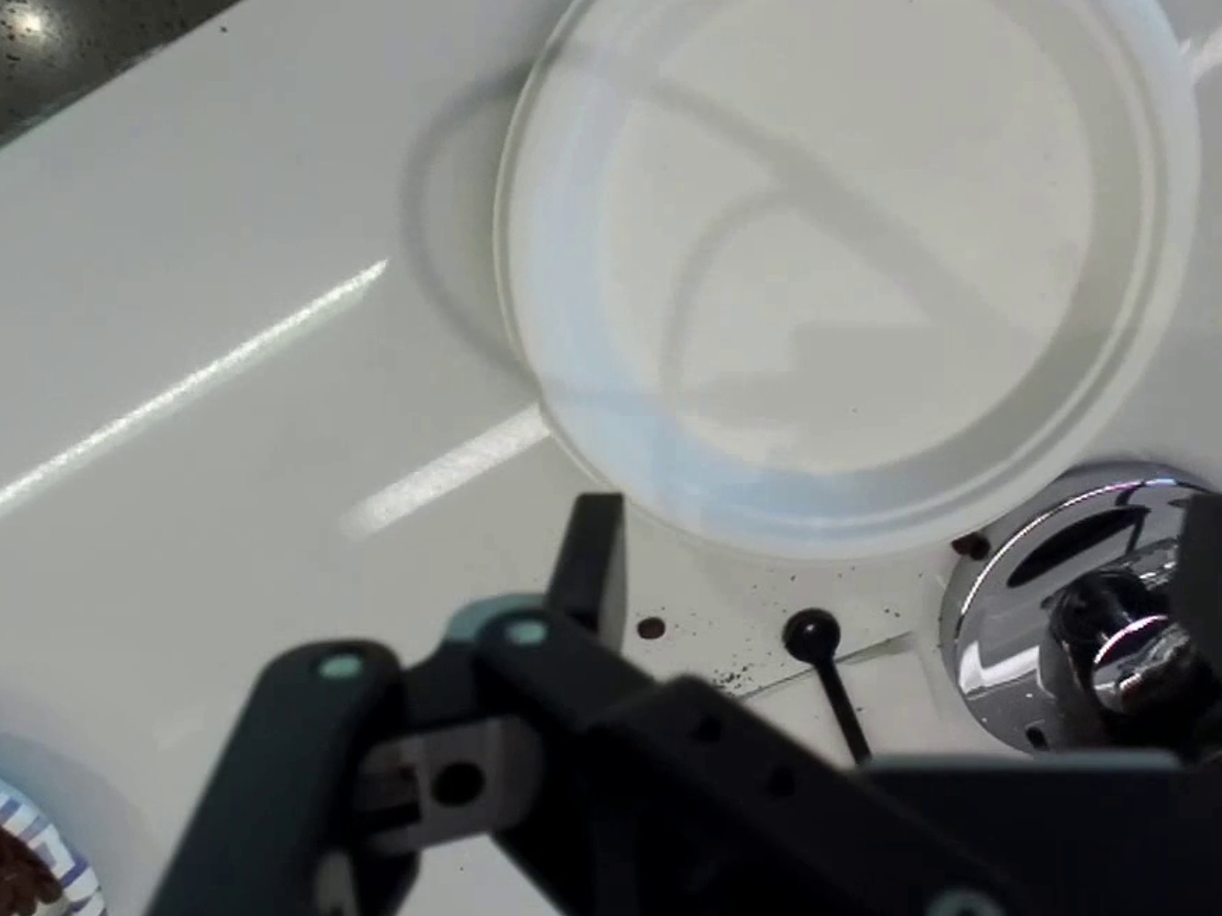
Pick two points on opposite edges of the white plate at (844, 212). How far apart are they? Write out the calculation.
True size ≈ 22.9 cm
Edges: (496, 241), (1189, 241)
Size in pixels = 1189 - 496 = 693 px
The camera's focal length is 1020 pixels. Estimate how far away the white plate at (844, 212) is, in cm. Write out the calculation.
Distance = focal length * true size / size in pixels = 1020 * 22.9 / 693 = 33.7 cm
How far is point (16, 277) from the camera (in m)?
0.308
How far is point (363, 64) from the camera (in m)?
0.298
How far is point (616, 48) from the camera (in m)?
0.293
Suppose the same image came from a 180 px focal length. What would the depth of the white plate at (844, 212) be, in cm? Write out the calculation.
Distance = focal length * true size / size in pixels = 180 * 22.9 / 693 = 5.9 cm
